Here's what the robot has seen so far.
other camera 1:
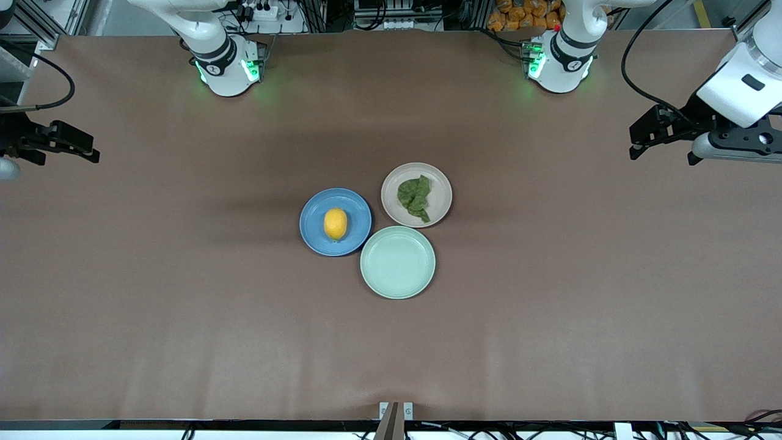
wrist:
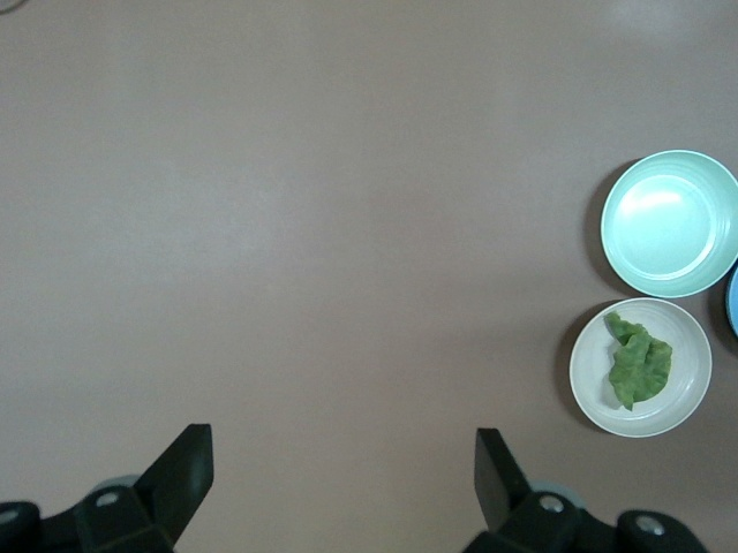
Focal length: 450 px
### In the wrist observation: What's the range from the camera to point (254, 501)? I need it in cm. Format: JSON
{"estimate_cm": 65.1}

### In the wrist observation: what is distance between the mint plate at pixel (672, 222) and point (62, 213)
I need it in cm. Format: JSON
{"estimate_cm": 84.6}

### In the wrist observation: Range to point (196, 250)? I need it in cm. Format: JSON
{"estimate_cm": 61.9}

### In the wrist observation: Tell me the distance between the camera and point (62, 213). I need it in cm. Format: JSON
{"estimate_cm": 61.3}

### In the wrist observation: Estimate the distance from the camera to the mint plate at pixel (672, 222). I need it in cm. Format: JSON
{"estimate_cm": 61.5}

